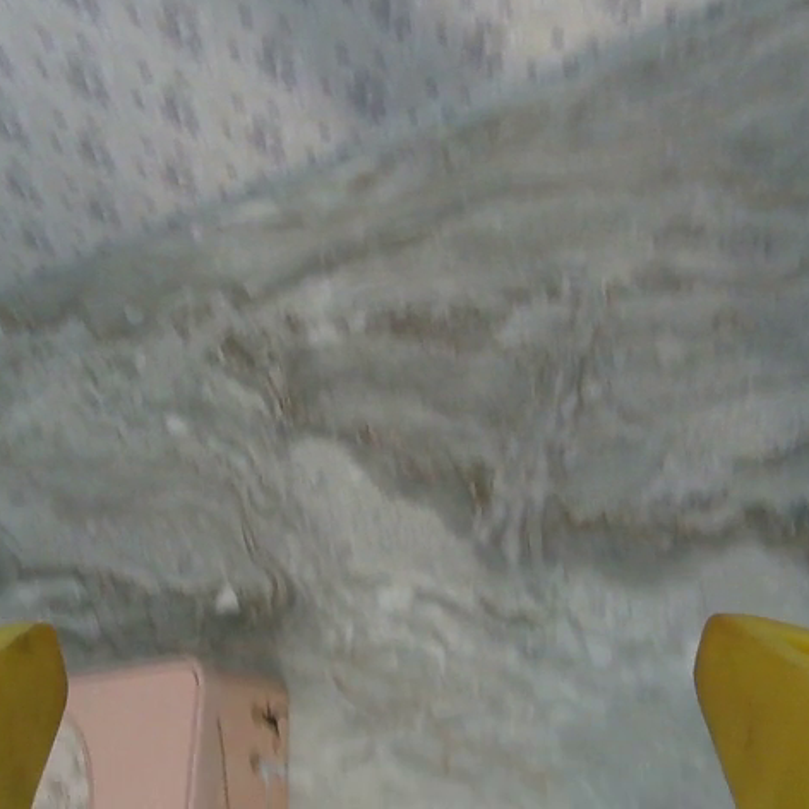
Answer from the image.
Say how the jaws should travel, in their own frame, to arrive at the pink tin at pixel (175, 732). Use centimeters.
Answer:
10.3 to the left / 23.2 down / 16.9 forward
